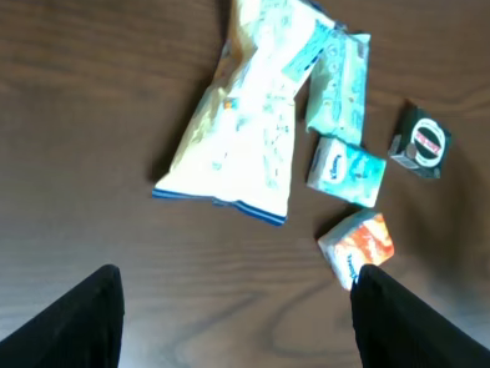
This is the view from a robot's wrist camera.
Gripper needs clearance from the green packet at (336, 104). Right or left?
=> left
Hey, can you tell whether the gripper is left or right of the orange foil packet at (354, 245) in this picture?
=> left
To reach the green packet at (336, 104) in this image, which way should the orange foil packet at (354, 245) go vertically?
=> up
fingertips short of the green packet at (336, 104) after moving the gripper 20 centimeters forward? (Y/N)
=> Y
